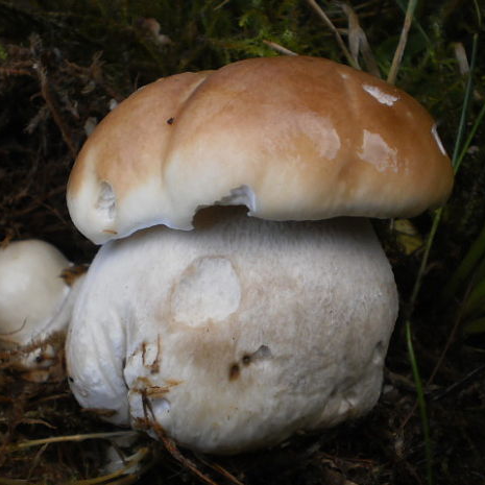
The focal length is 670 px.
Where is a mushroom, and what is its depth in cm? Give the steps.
Position in the image: (250, 263)
Endpoints: (144, 429), (344, 66)
Size in pixels = √((344 − 144)² + (429 − 66)²) = 414 px
True size ≈ 11.1 cm
Depth = focal length × true size / size in pixels = 670 × 11.1 / 414 = 18.0 cm
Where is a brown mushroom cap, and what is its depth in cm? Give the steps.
Position in the image: (259, 150)
Endpoints: (74, 166), (437, 138)
Size in pixels = √((437 − 74)² + (166 − 138)²) = 364 px
True size ≈ 9.1 cm
Depth = focal length × true size / size in pixels = 670 × 9.1 / 364 = 16.8 cm
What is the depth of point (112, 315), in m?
0.193
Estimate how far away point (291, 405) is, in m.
0.181
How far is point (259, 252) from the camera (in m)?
0.185
